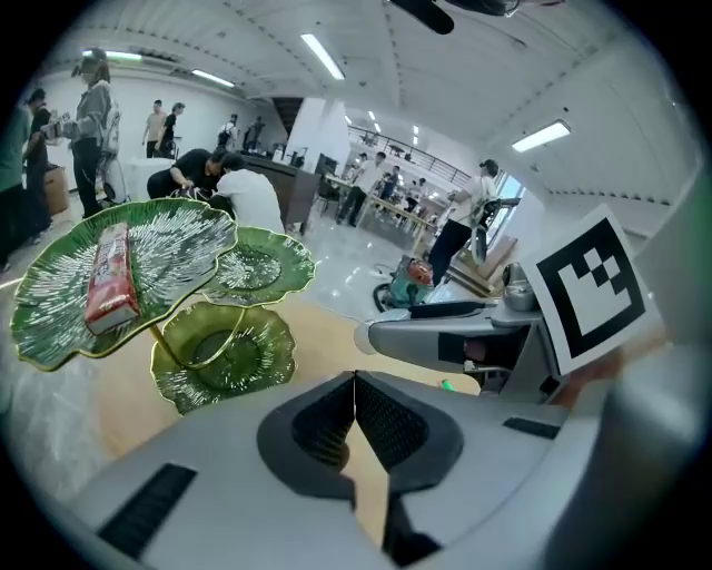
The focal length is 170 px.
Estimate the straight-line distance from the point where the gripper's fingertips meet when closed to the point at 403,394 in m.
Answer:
0.04

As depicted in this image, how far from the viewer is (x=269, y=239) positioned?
0.29 metres

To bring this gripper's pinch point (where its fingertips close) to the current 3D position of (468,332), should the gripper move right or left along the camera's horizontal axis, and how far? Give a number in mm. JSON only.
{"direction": "right", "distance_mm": 60}

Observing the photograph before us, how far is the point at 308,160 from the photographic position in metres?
3.50

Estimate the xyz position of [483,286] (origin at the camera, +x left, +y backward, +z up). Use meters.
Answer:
(-2.756, -3.087, 0.018)

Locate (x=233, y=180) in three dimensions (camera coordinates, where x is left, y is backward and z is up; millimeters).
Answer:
(740, -796, 653)

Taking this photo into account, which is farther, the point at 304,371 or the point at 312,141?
the point at 312,141

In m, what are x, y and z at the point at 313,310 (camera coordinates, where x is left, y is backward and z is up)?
(0.110, -0.441, -0.061)

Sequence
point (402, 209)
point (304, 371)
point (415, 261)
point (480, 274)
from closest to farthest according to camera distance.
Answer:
point (304, 371)
point (415, 261)
point (402, 209)
point (480, 274)

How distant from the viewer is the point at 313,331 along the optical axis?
384 millimetres

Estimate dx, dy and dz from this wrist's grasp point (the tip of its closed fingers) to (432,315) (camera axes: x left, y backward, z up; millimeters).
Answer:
(-81, -72, 21)

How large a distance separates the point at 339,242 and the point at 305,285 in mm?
2190

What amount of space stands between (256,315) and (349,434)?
287 millimetres

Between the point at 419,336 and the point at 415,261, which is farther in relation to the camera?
the point at 415,261

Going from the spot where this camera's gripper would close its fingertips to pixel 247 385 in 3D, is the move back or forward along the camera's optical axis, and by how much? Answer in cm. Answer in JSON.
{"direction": "forward", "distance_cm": 11.2}

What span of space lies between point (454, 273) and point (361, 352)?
351.5 cm

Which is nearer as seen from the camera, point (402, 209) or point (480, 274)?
point (402, 209)

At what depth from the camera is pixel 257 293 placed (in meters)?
0.19

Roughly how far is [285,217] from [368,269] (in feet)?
3.46

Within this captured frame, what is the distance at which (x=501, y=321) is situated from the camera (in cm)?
7.7

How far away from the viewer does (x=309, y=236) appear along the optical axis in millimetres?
2102

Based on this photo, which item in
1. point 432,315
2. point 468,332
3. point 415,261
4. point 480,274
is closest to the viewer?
point 468,332

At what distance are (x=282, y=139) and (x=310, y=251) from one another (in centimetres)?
507.8

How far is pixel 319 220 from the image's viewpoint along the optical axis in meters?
2.82

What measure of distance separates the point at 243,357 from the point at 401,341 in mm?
288

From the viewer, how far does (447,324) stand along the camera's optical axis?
100 mm

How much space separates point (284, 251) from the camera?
0.28 m
